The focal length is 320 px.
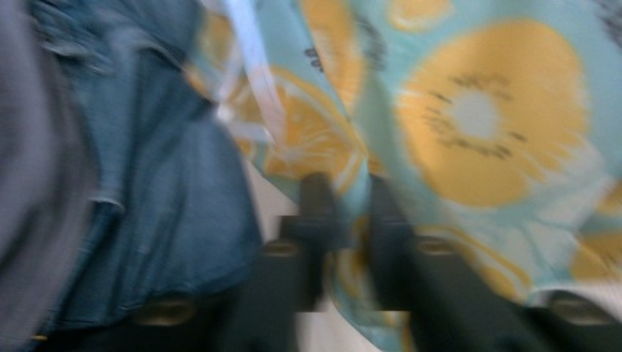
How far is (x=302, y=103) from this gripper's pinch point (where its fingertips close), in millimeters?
37

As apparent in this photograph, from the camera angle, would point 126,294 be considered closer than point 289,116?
No

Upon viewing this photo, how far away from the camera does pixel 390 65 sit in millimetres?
127

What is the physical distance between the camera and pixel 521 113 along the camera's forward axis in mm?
123

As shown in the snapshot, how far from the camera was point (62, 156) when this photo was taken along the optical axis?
0.19 metres

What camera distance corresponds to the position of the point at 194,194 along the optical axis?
9.52 inches

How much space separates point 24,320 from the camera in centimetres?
20.1

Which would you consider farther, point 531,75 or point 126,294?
point 126,294

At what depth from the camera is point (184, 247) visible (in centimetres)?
24.2

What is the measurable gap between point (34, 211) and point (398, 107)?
0.21m

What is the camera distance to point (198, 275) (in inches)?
9.78

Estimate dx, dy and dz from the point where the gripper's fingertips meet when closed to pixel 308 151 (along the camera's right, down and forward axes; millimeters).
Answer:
(-9, -16, 11)

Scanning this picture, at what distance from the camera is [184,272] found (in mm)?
248

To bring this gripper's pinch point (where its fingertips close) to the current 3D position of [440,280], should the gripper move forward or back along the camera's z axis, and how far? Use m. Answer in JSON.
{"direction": "back", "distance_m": 0.053}

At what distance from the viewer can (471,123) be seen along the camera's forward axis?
12.8 centimetres

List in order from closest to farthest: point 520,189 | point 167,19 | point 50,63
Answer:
point 520,189 < point 50,63 < point 167,19

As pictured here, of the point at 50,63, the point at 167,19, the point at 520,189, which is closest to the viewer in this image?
the point at 520,189

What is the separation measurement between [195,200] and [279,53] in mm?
156

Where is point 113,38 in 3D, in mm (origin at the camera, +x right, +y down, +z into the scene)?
(-143, -100, 230)

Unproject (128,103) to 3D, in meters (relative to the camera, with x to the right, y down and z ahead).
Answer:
(-0.131, -0.052, 0.228)

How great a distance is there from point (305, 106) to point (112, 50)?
0.19 m

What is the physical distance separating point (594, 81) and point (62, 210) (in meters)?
0.27

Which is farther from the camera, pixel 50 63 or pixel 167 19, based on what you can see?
pixel 167 19

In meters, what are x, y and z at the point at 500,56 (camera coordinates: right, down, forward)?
(0.075, -0.047, 0.124)

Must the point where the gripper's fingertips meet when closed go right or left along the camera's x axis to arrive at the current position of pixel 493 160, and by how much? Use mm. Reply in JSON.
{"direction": "right", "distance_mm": 63}

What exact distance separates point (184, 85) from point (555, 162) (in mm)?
260

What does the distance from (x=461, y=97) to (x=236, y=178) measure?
167mm
